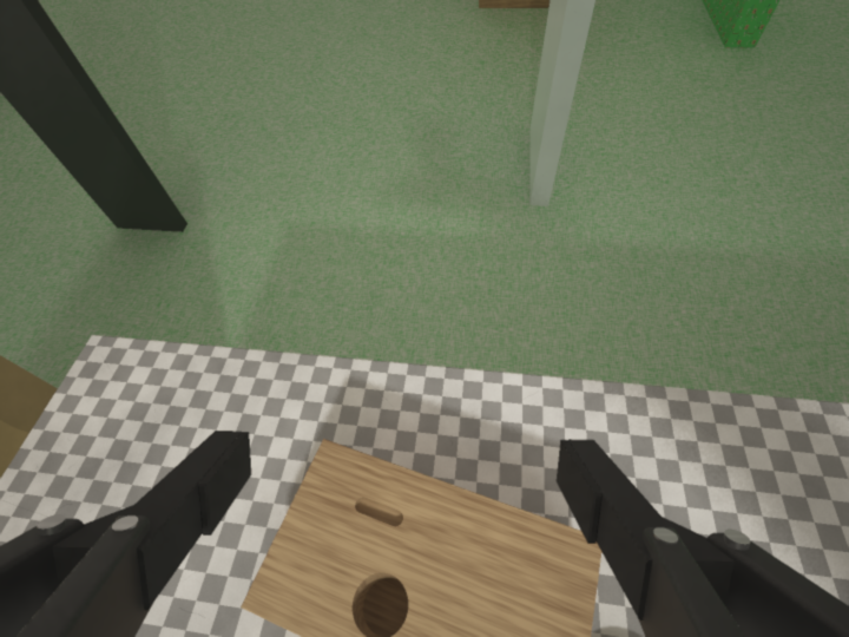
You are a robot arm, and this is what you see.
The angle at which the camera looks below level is 56 deg.
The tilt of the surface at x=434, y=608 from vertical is 90 deg.
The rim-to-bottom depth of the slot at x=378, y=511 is 0.6 cm.
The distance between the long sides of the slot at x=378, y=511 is 0.8 cm.
